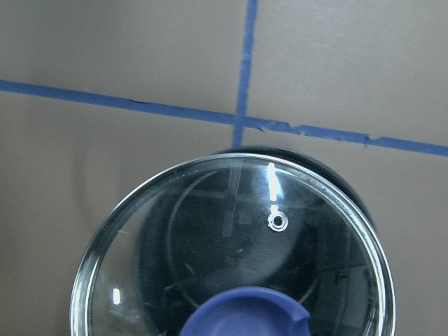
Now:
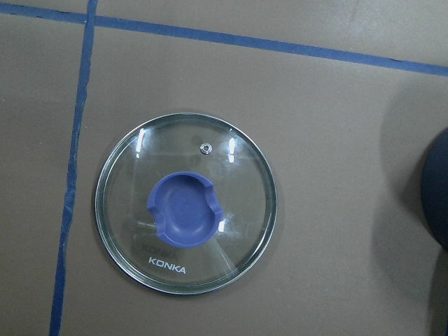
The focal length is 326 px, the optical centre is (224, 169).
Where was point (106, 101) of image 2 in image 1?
out of view
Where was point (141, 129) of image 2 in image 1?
out of view
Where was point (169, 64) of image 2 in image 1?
out of view
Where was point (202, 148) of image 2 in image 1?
out of view
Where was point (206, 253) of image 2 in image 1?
out of view
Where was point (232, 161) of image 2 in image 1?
out of view
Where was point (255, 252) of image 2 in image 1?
out of view
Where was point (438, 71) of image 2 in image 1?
[184, 115]
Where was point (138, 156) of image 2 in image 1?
out of view
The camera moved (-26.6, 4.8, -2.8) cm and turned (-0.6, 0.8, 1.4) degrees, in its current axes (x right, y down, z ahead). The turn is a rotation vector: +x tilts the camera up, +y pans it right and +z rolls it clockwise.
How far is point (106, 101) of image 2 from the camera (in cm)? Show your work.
Match in image 1: out of view, so can't triangulate
Depth by eye: about 31.3 cm
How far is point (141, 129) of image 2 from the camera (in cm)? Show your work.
Match in image 1: out of view, so can't triangulate
Depth by eye: about 31.5 cm
